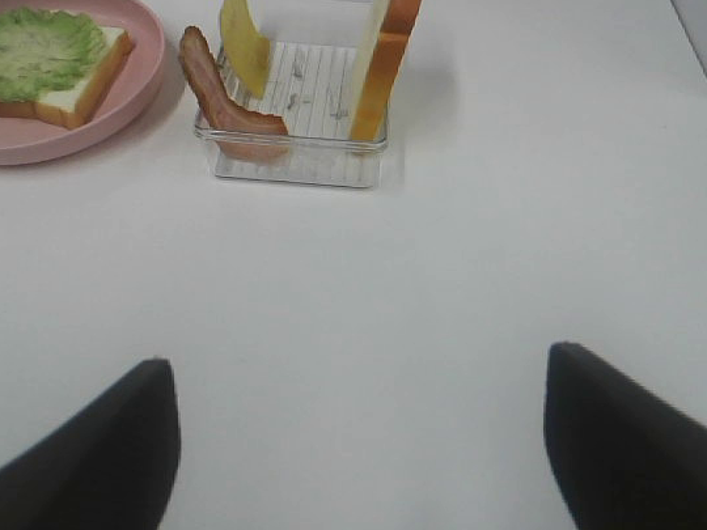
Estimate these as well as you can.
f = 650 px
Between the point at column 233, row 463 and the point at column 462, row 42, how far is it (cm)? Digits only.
41.7

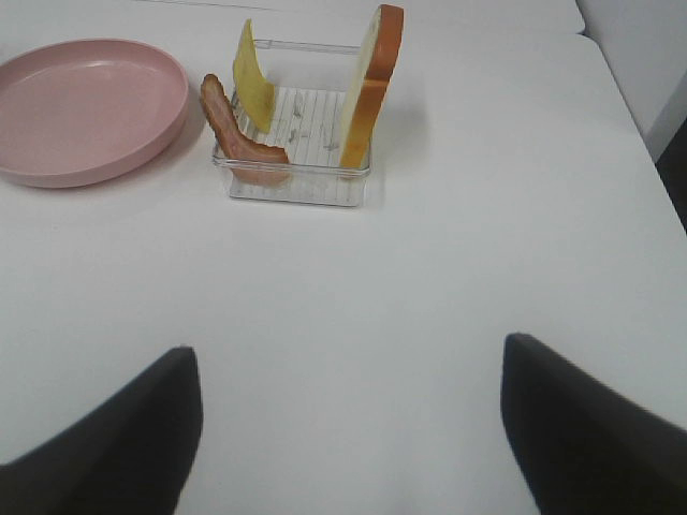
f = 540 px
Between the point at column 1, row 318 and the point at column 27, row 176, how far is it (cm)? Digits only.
12.5

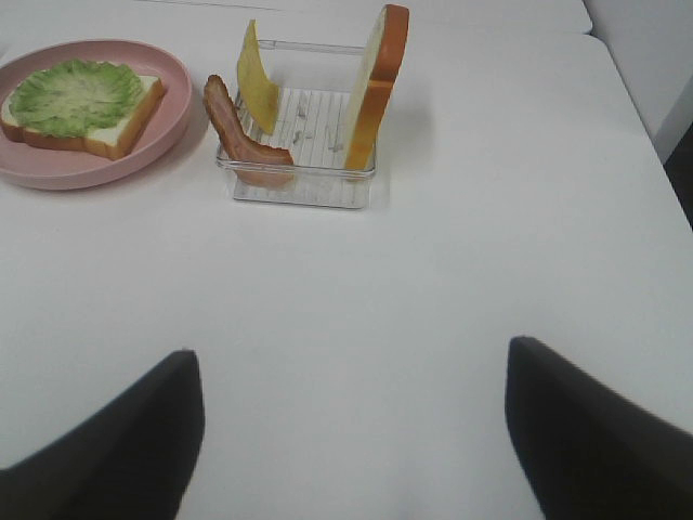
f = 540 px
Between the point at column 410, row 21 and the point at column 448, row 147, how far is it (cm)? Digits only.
23.6

